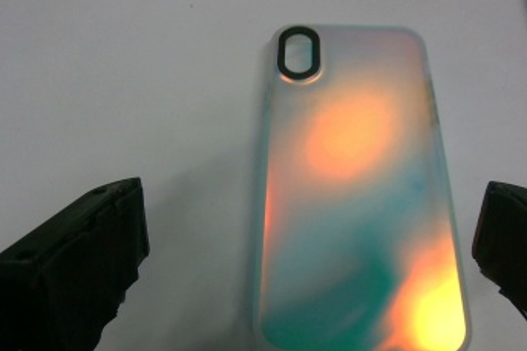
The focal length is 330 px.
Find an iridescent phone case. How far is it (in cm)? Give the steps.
Pixel: (360, 203)
Edge pixels: (253, 193), (451, 193)
Size in pixels = 451 - 253 = 198 px
Actual size ≈ 8.3 cm
Depth = focal length * actual size / size in pixels = 330 * 8.3 / 198 = 13.8 cm
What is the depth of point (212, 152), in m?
0.147
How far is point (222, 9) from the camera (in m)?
0.180
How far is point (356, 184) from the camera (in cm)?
13.8
